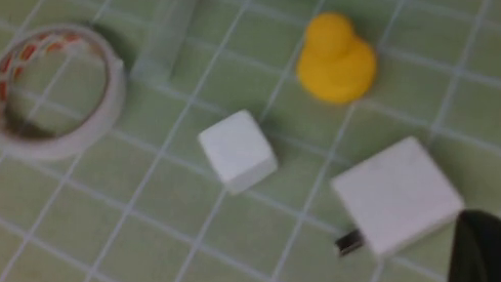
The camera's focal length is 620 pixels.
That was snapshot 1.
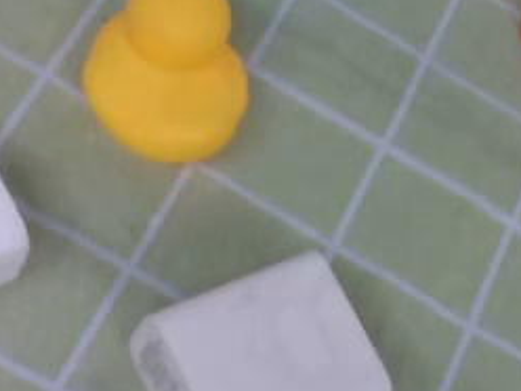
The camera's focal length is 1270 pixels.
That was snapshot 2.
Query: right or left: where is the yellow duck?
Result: left
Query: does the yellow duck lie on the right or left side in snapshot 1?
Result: right
